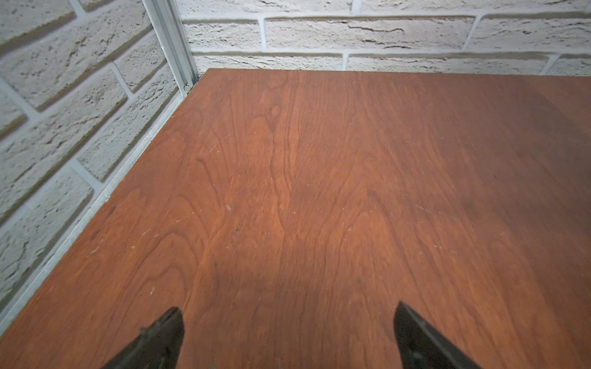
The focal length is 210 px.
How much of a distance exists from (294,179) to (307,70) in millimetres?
229

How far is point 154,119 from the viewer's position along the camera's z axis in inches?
14.07

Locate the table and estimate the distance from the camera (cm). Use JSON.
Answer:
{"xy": [320, 159], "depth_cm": 24.0}

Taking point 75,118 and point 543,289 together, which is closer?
point 543,289

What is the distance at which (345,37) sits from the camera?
352mm

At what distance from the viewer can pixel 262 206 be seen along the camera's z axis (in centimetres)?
20.4

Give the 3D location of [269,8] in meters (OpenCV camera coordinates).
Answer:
(-0.041, -0.254, 0.339)

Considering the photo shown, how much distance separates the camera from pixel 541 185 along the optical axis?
0.21 meters

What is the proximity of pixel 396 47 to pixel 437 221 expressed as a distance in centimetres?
28.9

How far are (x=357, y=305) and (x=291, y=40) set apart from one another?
14.73 inches

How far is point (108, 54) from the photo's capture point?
0.892 ft

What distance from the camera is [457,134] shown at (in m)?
0.26

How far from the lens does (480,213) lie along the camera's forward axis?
19.2cm

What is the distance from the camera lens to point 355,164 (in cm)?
23.3

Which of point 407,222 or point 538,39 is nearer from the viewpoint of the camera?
point 407,222

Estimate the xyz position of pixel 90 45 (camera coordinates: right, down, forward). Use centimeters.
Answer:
(-23.9, -15.3, 25.0)

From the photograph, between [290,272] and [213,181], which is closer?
[290,272]

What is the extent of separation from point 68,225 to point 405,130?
1.336ft
